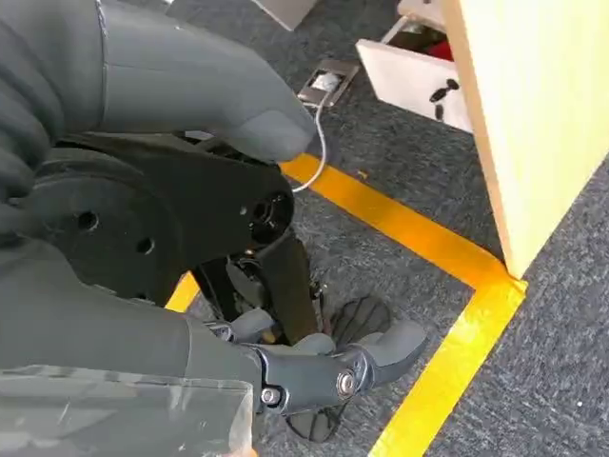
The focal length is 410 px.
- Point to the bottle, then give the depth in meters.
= Bottle not visible
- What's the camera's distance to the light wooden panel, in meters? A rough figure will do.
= 0.36
